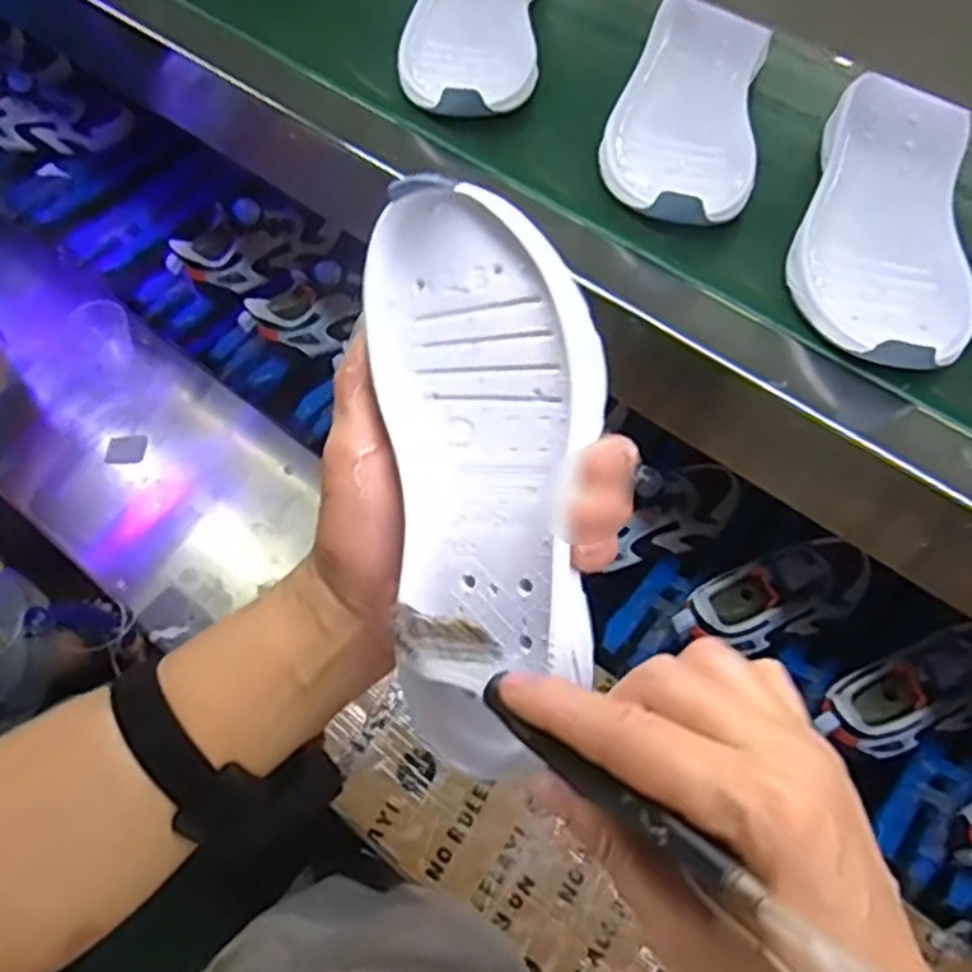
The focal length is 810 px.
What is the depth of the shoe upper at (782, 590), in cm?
73.5
